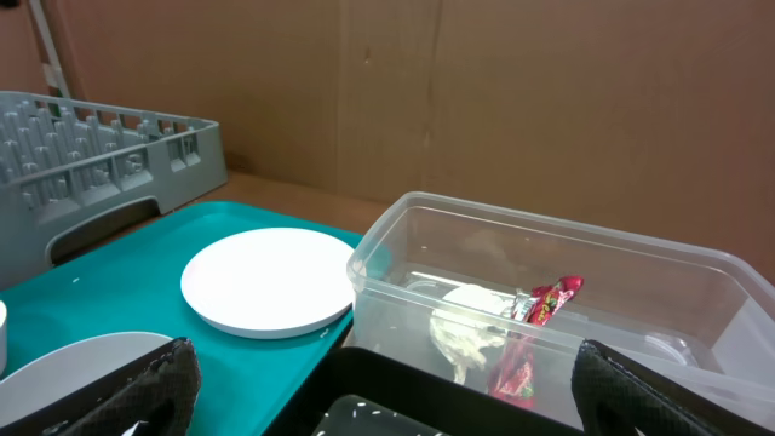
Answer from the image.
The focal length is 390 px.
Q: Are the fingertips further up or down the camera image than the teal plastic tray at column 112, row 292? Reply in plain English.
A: The fingertips are further down in the camera image.
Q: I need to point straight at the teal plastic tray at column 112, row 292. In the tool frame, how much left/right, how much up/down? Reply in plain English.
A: The gripper should go 27.4 centimetres left and 16.0 centimetres down.
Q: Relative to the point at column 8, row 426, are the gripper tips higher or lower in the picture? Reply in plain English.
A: In the picture, the gripper tips appear higher than the point at column 8, row 426.
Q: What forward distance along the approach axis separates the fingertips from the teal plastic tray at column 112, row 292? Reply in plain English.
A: 24.9 centimetres along the approach axis.
